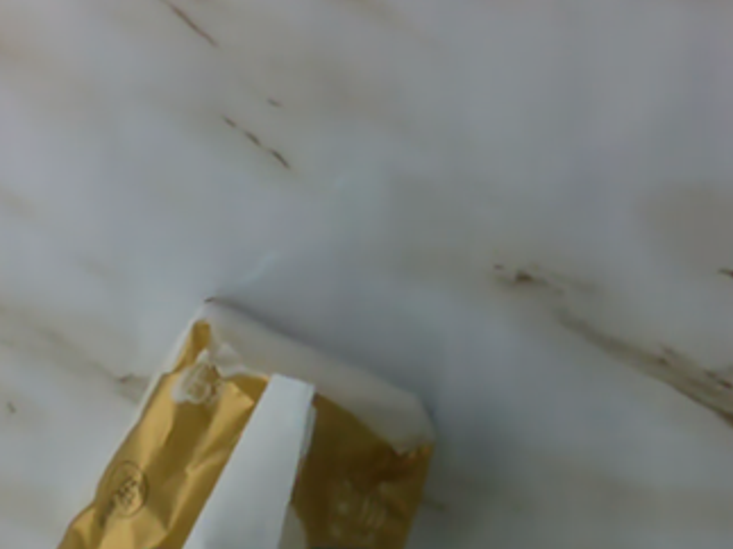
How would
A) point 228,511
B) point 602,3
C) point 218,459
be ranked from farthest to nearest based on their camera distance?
point 602,3 > point 218,459 > point 228,511

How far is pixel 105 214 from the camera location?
1.151 ft

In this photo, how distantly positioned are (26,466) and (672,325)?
0.231m

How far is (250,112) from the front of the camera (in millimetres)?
348

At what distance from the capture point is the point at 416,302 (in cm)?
35.7

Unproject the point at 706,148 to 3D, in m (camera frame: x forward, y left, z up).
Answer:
(0.353, -0.111, 0.041)

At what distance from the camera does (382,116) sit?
1.144 ft

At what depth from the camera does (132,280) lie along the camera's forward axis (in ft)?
1.160

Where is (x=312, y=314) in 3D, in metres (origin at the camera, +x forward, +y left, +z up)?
(0.356, 0.019, -0.014)

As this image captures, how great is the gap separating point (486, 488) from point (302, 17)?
0.175 metres

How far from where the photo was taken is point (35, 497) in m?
0.362

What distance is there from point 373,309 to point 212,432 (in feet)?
0.233

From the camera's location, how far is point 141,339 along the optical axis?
1.169ft

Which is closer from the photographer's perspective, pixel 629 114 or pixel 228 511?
pixel 228 511

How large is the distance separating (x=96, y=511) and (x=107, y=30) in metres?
0.163

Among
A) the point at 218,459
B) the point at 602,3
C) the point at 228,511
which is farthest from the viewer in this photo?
the point at 602,3

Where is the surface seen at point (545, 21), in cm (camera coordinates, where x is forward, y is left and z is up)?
(34.7, -5.8, 8.3)

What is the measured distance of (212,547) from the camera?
24.8 centimetres

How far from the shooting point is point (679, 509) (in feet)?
1.207

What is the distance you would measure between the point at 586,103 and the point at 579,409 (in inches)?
4.08

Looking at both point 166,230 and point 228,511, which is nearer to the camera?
point 228,511

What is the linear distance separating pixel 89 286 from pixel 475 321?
135 mm
